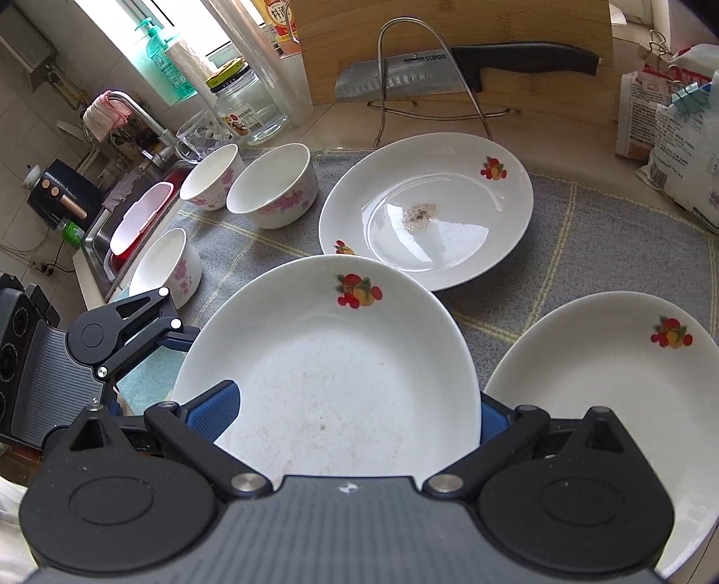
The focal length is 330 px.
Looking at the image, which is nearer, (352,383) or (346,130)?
(352,383)

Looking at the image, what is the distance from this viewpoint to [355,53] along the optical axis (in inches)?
11.54

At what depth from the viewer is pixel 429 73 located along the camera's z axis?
256 mm

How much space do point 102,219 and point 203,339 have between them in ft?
3.70

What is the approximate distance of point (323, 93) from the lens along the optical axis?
0.36 meters

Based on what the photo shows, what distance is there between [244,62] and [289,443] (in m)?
0.57

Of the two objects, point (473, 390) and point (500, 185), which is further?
point (500, 185)

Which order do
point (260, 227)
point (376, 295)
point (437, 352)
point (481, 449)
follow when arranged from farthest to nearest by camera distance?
point (260, 227)
point (376, 295)
point (437, 352)
point (481, 449)

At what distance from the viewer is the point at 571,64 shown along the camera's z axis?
6.29 inches

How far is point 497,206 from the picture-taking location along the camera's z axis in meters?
0.24

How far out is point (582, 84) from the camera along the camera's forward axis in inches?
6.83

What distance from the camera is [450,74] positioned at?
0.24m

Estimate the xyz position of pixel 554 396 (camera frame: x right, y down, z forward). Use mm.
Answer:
(126, 56, 172)

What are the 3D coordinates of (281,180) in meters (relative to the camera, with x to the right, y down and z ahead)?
(-0.083, -0.150, 0.378)

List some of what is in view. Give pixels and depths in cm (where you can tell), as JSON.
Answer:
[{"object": "sink", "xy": [100, 241], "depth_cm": 87.9}, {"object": "wire rack", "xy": [432, 77]}, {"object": "brown stain", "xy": [427, 211], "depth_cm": 27.8}]

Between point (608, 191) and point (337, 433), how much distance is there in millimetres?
291

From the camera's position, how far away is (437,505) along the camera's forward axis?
0.162ft

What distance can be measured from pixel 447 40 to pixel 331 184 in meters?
0.20
